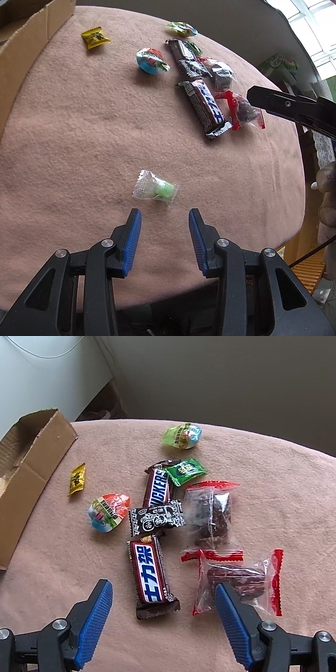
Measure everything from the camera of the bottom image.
Tell me if the black candy seen at <157, 520> would slide into a 40 millimetres opening without touching the sides.
yes
What would the black candy seen at <157, 520> measure tip to tip? (Unit: mm) Tell me briefly.
Probably 50 millimetres.
